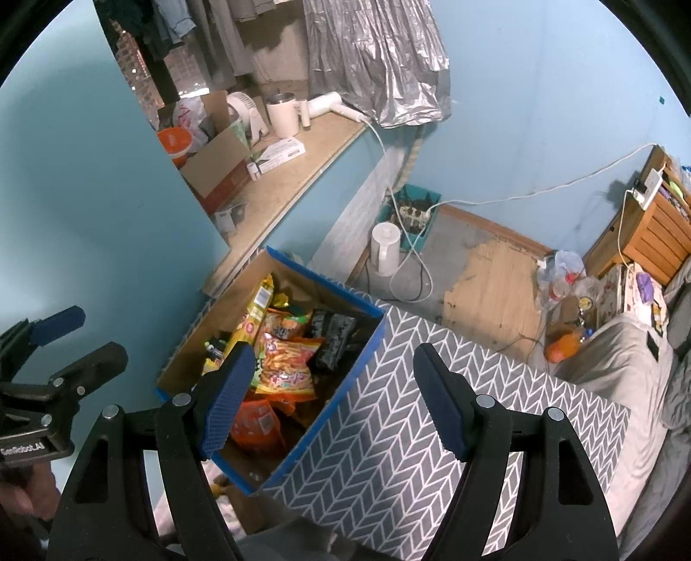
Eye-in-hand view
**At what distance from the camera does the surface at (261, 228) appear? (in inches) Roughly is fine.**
21

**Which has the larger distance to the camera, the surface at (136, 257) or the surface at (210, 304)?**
surface at (210, 304)

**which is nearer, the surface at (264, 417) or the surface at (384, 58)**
surface at (264, 417)

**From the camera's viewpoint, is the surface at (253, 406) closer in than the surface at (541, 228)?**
yes

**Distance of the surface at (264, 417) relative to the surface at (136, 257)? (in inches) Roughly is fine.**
12

